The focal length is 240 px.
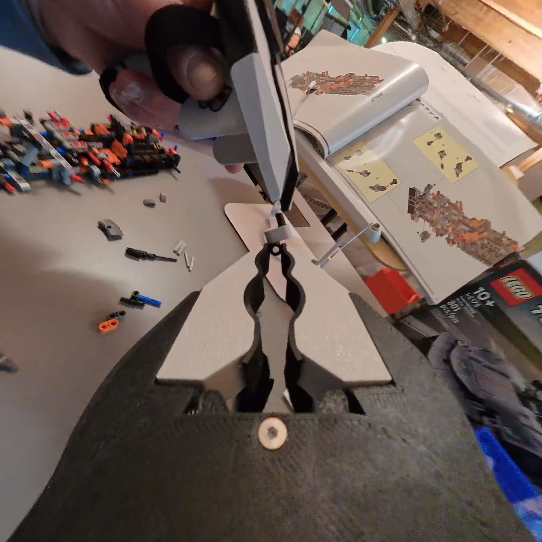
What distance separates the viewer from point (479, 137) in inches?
13.59

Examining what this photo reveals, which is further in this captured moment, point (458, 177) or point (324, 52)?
point (324, 52)

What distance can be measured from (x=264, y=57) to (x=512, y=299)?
1.359 feet

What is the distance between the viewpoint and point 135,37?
13.8cm

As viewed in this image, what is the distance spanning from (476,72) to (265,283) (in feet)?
24.213

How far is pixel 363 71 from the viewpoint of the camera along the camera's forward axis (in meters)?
0.356

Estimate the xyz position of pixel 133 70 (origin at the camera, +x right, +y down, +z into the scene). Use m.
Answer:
(-0.086, -0.124, 0.149)

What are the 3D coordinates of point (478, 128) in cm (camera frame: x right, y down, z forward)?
(31.3, -21.4, 35.2)

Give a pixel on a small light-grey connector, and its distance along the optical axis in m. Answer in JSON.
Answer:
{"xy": [278, 233], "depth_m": 0.138}

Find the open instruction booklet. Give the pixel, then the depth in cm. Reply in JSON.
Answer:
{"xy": [422, 168], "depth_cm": 32.7}

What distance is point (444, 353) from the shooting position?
0.383 metres

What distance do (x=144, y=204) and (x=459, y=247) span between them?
1.427 ft

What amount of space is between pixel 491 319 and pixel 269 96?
41.6 centimetres

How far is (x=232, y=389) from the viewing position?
2.79 inches

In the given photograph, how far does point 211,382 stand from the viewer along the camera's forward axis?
6.4 cm

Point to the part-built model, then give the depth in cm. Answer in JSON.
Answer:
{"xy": [83, 156], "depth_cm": 30.3}

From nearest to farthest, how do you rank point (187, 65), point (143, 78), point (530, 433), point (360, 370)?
1. point (360, 370)
2. point (187, 65)
3. point (143, 78)
4. point (530, 433)

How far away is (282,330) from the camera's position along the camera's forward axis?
35.5cm

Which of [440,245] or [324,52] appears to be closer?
[440,245]

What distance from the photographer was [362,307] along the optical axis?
8.7 cm
